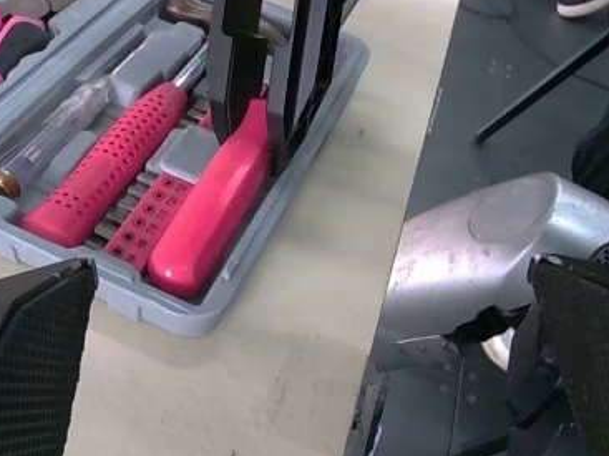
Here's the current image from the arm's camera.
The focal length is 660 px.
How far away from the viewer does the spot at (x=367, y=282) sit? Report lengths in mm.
259mm.
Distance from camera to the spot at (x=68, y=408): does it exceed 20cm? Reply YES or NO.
NO.
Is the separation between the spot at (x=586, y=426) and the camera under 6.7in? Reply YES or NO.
YES.
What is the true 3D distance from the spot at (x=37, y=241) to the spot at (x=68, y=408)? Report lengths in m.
0.135m.
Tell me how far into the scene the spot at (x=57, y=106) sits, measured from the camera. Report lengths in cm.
26.8cm.
